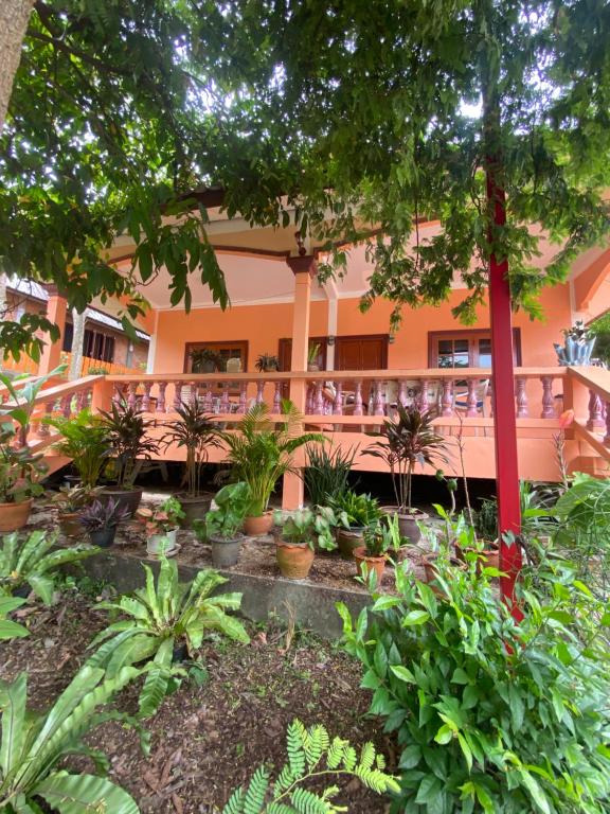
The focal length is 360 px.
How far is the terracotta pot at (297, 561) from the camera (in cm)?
225.0
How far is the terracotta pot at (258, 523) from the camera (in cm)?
313.1
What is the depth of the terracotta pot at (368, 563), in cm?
222.9
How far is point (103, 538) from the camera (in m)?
2.59
